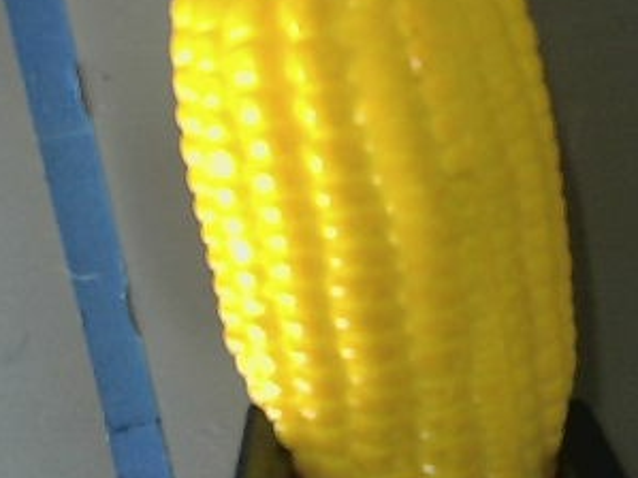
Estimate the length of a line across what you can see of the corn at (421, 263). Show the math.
Physical span ≈ 4.8 cm
Edge pixels: (216, 285), (567, 248)
Span in pixels = √((567 − 216)² + (285 − 248)²) = 353 px
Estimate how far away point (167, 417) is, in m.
0.176
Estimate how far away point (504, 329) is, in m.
0.128
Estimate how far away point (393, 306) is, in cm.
12.3
